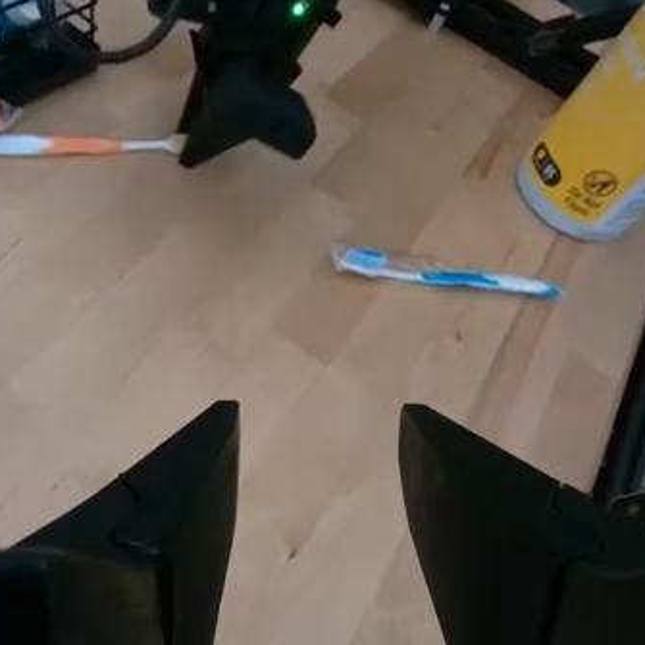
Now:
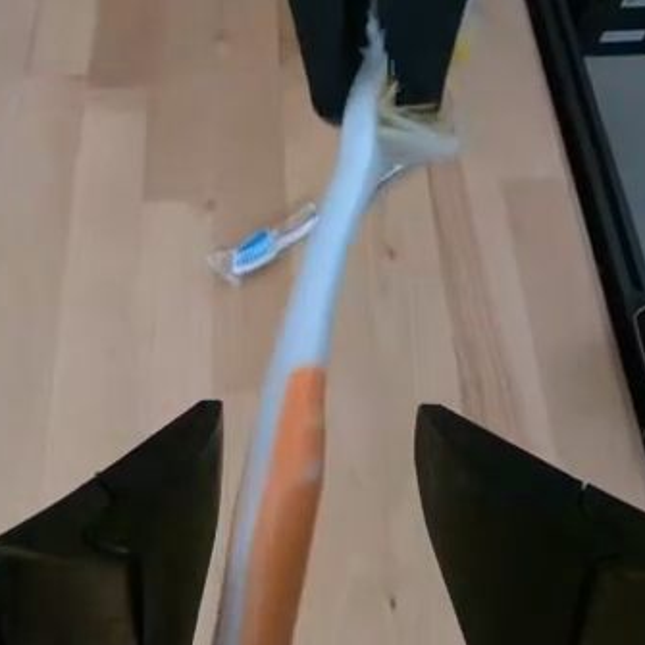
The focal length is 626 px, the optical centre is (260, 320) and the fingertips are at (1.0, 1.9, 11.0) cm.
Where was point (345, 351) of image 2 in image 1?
[380, 370]
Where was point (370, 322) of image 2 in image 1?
[411, 367]
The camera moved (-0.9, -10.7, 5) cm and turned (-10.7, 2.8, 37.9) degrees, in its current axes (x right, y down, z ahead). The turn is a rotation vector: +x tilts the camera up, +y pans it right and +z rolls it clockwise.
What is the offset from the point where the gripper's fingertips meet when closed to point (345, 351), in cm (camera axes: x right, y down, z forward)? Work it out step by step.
Same point in image 1: (380, 370)
Lens distortion: small
With the camera's turn undone = (380, 370) rotated by (10.7, -2.8, -37.9) degrees = (320, 186)
Disparity in y = 186 - 351 = -165 px
Pixels from centre = 186 - 320 = -134 px
Depth = (focal length * move down - pixels from centre * move ahead) / disparity = (626 * (-10.7) - (-134) * 5) / (-165) = (-6698.2 - (-670)) / (-165) = -6028.2 / (-165) = 36.5 cm
Right of the camera = (x - centre x) * depth / focal length = (345 - 260) * 36.5 / 626 = 5.0 cm
Down from the camera = (y - centre y) * depth / focal length = (351 - 320) * 36.5 / 626 = 1.8 cm
Offset = (right, down, depth) - fingertips = (5.0, 1.8, 36.5) - (1.0, 1.9, 11.0) = (4.0, -0.1, 25.5) cm
Between the fingers? no
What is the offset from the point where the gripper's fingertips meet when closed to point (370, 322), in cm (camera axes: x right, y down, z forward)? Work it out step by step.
Same point in image 1: (411, 367)
Lens distortion: small
With the camera's turn undone = (411, 367) rotated by (10.7, -2.8, -37.9) degrees = (343, 164)
Disparity in y = 164 - 322 = -158 px
Pixels from centre = 164 - 320 = -156 px
Depth = (focal length * move down - pixels from centre * move ahead) / disparity = (626 * (-10.7) - (-156) * 5) / (-158) = (-6698.2 - (-780)) / (-158) = -5918.2 / (-158) = 37.5 cm
Right of the camera = (x - centre x) * depth / focal length = (370 - 260) * 37.5 / 626 = 6.6 cm
Down from the camera = (y - centre y) * depth / focal length = (322 - 320) * 37.5 / 626 = 0.1 cm
Offset = (right, down, depth) - fingertips = (6.6, 0.1, 37.5) - (1.0, 1.9, 11.0) = (5.6, -1.8, 26.5) cm
Between the fingers? no
